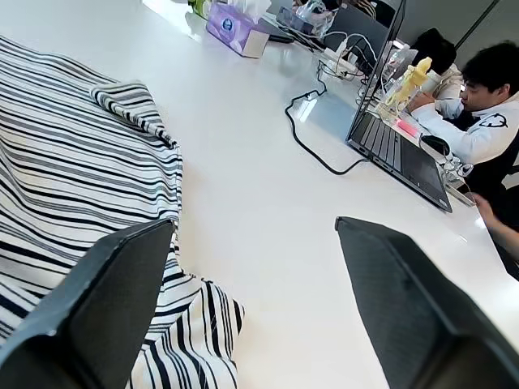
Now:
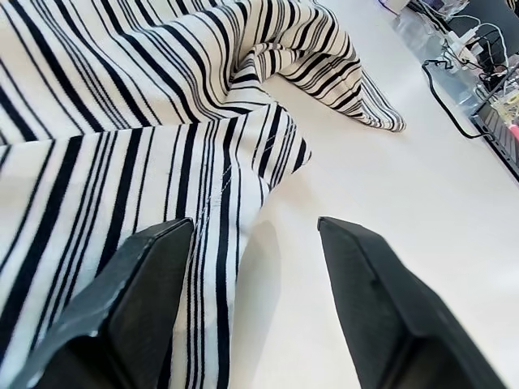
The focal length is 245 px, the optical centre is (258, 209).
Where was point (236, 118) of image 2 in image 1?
moved
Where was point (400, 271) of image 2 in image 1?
on the gripper
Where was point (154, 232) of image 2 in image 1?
on the gripper
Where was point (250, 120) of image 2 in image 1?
moved
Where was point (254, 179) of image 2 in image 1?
moved
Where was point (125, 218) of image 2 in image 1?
out of view
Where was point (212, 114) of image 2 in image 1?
moved
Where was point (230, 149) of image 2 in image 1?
moved
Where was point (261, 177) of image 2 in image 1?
moved
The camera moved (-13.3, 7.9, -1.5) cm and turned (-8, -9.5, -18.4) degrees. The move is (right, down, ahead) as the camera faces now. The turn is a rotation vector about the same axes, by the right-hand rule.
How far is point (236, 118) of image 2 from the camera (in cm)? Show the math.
Same point in image 1: it moved, so can't triangulate
Estimated depth ≈ 13.7 cm
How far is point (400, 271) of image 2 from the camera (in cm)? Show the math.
Same point in image 1: it moves with the camera, so can't triangulate
Estimated depth ≈ 6.1 cm
